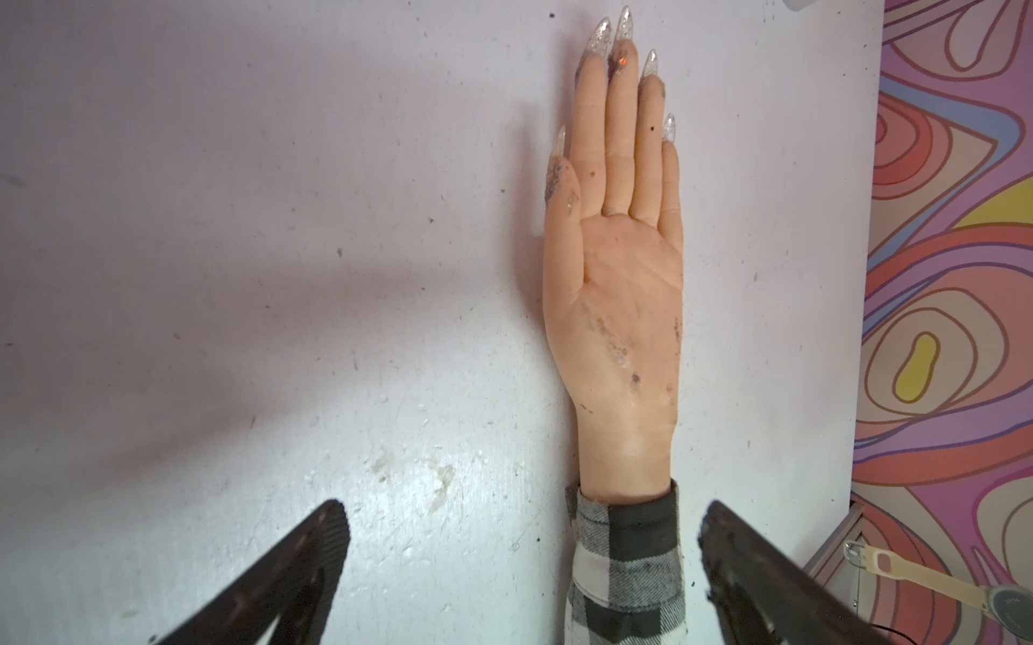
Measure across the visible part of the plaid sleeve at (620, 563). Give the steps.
Physical span ≈ 5.1 cm
Edge pixels: (573, 563), (681, 563)
Span in pixels = 681 - 573 = 108 px
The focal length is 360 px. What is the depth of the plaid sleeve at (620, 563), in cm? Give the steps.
Distance from the camera = focal length × physical span / span in pixels = 360 × 5.1 / 108 = 17.0 cm
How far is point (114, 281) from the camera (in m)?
0.095
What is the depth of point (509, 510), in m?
0.174
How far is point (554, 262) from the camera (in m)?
0.148
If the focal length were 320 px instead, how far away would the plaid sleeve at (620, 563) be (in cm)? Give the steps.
Distance from the camera = focal length × physical span / span in pixels = 320 × 5.1 / 108 = 15.1 cm
